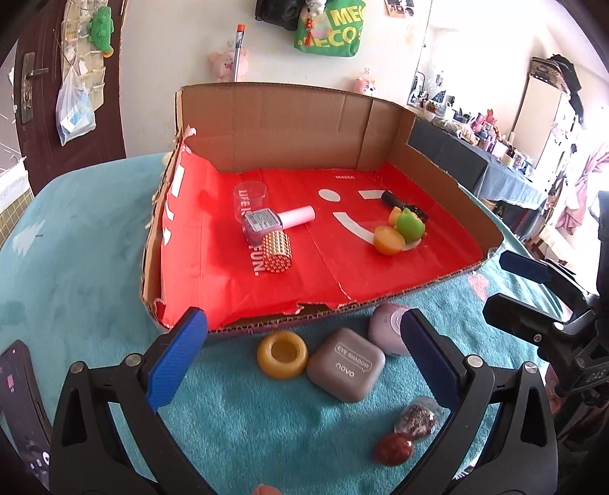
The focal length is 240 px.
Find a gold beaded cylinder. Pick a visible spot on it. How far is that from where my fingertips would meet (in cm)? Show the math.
Where the fingertips would meet: at (301, 304), depth ~ 13.1 cm
Gold beaded cylinder: at (278, 253), depth ~ 19.8 cm
Ahead = object depth - fingertip depth = 19.8 - 13.1 = 6.7 cm
Right of the fingertips ~ -2.0 cm
Down from the fingertips ~ -2.6 cm
Straight-line distance = sqrt(ahead**2 + right**2 + down**2) = sqrt(6.7**2 + (-2.0)**2 + (-2.6)**2) = 7.5 cm
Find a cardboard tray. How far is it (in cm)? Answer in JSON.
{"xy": [435, 171], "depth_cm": 30.5}
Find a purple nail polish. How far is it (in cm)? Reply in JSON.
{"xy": [266, 225], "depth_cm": 22.4}
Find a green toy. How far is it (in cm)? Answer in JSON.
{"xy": [409, 225], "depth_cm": 25.4}
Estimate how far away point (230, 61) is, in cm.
83.9
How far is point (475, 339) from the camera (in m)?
0.181
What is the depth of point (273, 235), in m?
0.213
